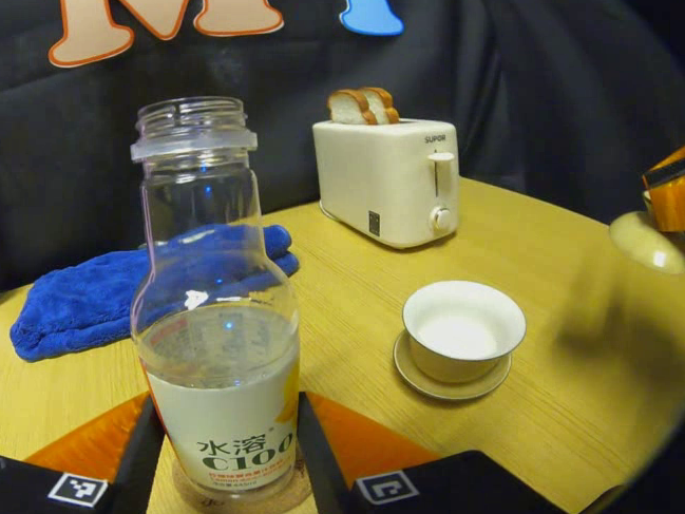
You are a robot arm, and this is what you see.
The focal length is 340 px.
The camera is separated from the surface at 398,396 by twenty centimetres.
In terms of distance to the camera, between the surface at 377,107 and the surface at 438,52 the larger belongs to the surface at 438,52.
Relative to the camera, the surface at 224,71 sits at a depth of thirty-nine centimetres.
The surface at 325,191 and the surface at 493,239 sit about twenty-five centimetres from each other.
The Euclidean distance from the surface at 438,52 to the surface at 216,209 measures seventy-two centimetres.
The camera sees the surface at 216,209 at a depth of eight centimetres.
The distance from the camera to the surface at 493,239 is forty-three centimetres.
